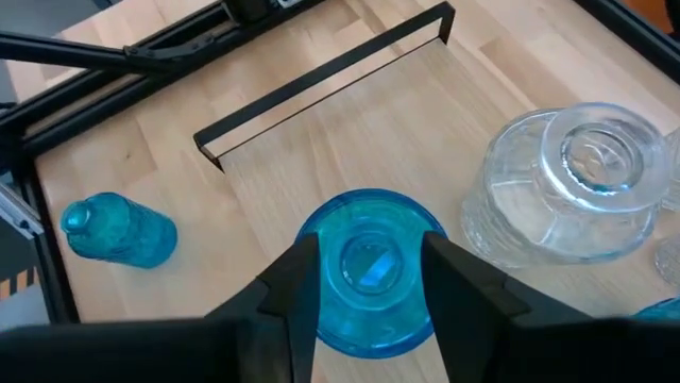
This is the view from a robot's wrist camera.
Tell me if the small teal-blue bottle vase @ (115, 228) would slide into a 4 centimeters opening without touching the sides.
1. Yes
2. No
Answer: 2.
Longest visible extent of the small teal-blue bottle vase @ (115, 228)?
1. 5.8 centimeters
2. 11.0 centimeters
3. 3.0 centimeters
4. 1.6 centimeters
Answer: 2.
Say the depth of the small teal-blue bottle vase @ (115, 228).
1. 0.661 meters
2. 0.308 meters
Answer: 2.
